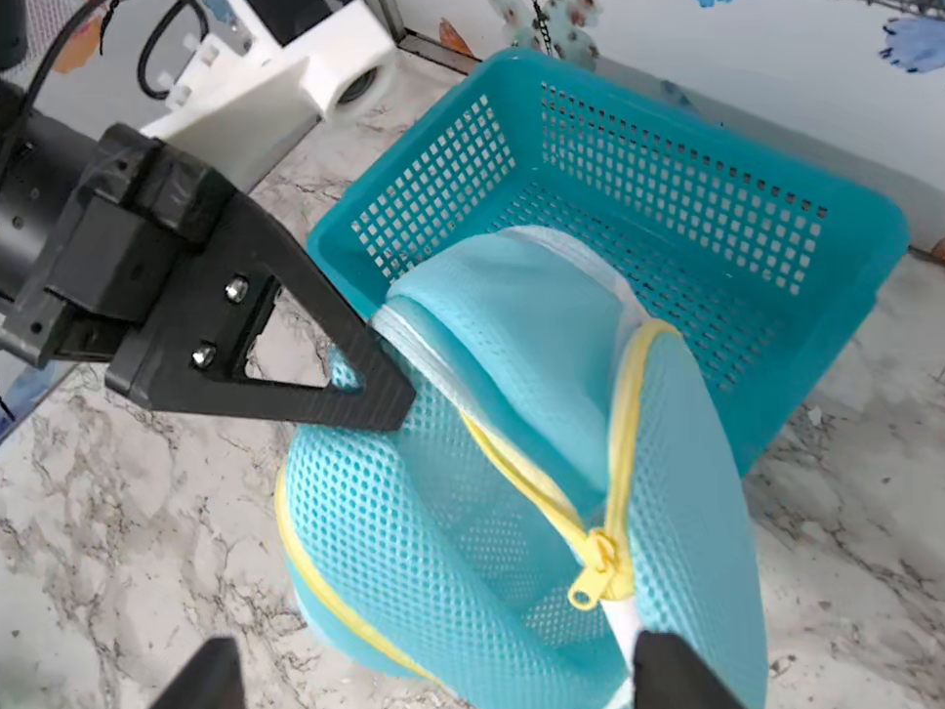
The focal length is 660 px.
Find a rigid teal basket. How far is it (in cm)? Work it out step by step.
Position in the image: (753, 246)
Edges: (383, 155), (843, 344)
Size in pixels = √((843 − 383)² + (344 − 155)²) = 497 px
Actual size ≈ 35.5 cm
Depth = focal length × actual size / size in pixels = 660 × 35.5 / 497 = 47.1 cm
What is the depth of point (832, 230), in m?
0.431
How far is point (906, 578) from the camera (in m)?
0.387
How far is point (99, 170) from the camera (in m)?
0.178
